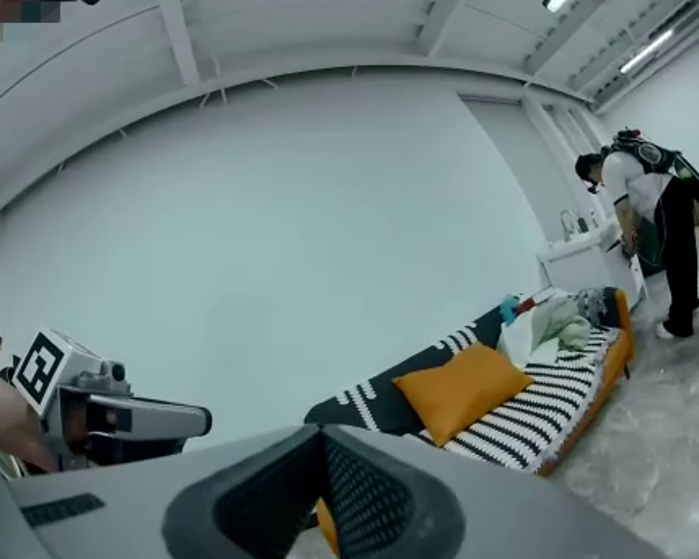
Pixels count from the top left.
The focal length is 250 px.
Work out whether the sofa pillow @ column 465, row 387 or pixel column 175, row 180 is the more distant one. Pixel column 175, row 180
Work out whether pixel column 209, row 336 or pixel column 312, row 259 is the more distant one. Pixel column 312, row 259
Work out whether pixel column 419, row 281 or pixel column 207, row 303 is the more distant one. Pixel column 419, row 281
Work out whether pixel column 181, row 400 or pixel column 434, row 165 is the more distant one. Pixel column 434, row 165
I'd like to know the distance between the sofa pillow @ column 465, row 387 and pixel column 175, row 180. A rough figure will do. Around 1845 mm
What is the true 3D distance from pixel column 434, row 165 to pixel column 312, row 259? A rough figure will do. Around 1112 mm
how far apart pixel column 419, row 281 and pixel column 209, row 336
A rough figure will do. Around 1153 mm
